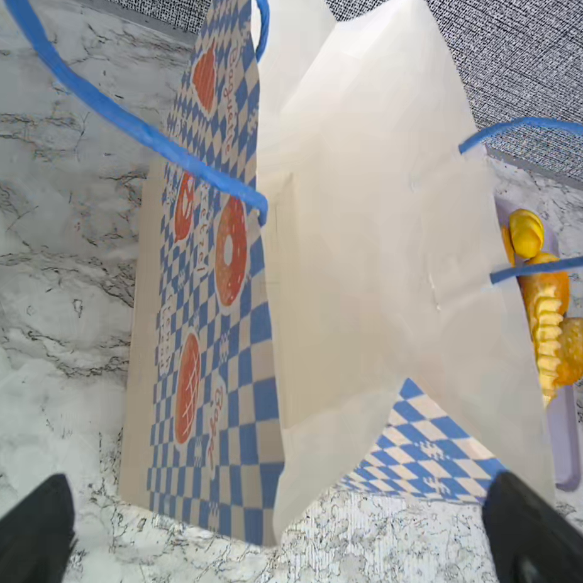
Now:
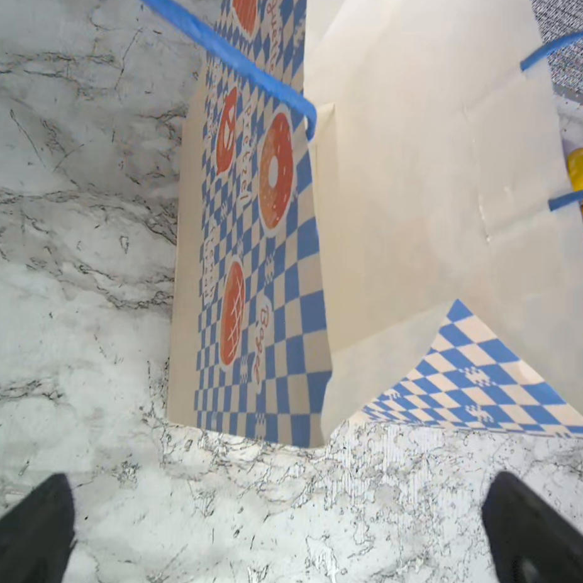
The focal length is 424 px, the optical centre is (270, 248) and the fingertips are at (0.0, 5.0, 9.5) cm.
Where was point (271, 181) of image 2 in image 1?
[226, 259]
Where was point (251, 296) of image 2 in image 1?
[206, 373]
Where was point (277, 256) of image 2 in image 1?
[231, 336]
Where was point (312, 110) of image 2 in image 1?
[262, 201]
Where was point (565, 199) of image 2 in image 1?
[505, 274]
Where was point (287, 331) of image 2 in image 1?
[240, 417]
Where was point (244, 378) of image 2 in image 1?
[199, 461]
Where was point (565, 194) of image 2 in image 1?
[504, 269]
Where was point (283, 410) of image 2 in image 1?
[236, 502]
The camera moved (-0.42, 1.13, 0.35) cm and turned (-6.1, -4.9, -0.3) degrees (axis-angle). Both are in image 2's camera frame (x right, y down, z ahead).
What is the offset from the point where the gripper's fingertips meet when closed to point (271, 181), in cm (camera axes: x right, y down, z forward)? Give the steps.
In image 1: (226, 259)
Lens distortion: small, but non-square pixels can throw off triangulation
Estimated depth ≈ 16.9 cm
Right of the camera ≈ 0.0 cm
Down from the camera ≈ -2.5 cm
Offset = (right, down, depth) − fingertips = (0.0, -2.5, 16.9) − (0.0, 5.0, 9.5) = (0.0, -7.5, 7.4) cm
Is that point where the fingertips would close? no
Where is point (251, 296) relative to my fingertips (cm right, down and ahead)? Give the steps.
In image 1: (206, 373)
Lens distortion: small, but non-square pixels can throw off triangulation
Estimated depth ≈ 18.2 cm
Right of the camera ≈ -0.8 cm
Down from the camera ≈ 1.9 cm
Offset = (right, down, depth) − fingertips = (-0.8, 1.9, 18.2) − (0.0, 5.0, 9.5) = (-0.8, -3.1, 8.7) cm
Is that point where the fingertips would close? no
